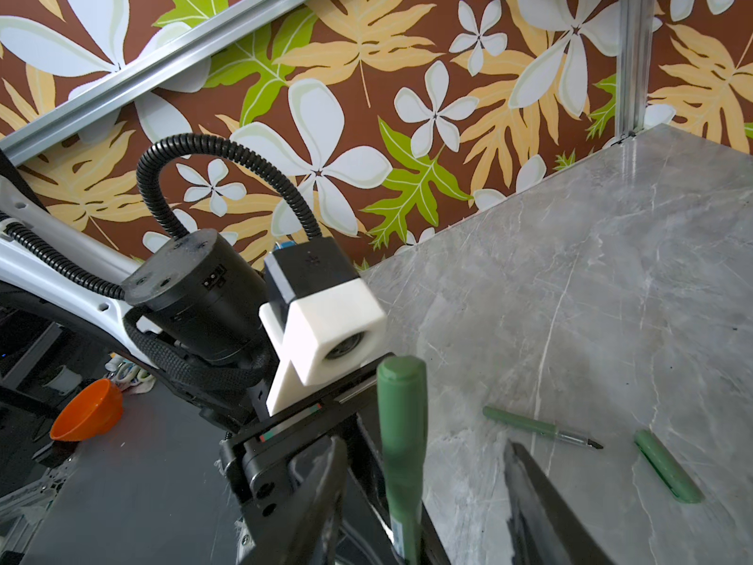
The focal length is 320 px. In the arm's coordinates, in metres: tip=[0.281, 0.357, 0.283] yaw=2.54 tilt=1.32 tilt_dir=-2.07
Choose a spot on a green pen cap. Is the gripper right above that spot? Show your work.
Green pen cap: pixel (402, 391)
Where the gripper would land: below the picture
Error right in the picture ≈ 0.007 m
Error up in the picture ≈ 0.004 m
Picture right, in the arm's axes = (cos(yaw), sin(yaw)) = (cos(2.54), sin(2.54)) = (-0.824, 0.566)
Picture up, in the arm's axes = (-sin(yaw), cos(yaw)) = (-0.566, -0.824)
Move = error right * picture right + error up * picture up = 0.007 * (-0.824, 0.566) + 0.004 * (-0.566, -0.824) = (-0.008, 0.001) m
Target = tip + move = (0.281, 0.357) + (-0.008, 0.001) = (0.273, 0.358) m
Distance to move = sqrt((-0.008)^2 + 0.001^2) = 0.008 m
Lined up (within 0.02 m)? 0.008 < 0.02, so yes
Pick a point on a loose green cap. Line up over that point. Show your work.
Loose green cap: pixel (668, 464)
Where the gripper would land: below the picture
Error right in the picture ≈ 0.136 m
Error up in the picture ≈ 0.067 m
Picture right, in the arm's axes = (cos(yaw), sin(yaw)) = (cos(2.54), sin(2.54)) = (-0.824, 0.566)
Picture up, in the arm's axes = (-sin(yaw), cos(yaw)) = (-0.566, -0.824)
Move = error right * picture right + error up * picture up = 0.136 * (-0.824, 0.566) + 0.067 * (-0.566, -0.824) = (-0.150, 0.022) m
Target = tip + move = (0.281, 0.357) + (-0.150, 0.022) = (0.131, 0.379) m
Distance to move = sqrt((-0.150)^2 + 0.022^2) = 0.152 m
Lined up to begin with (within 0.02 m)? 0.152 >= 0.02, so no
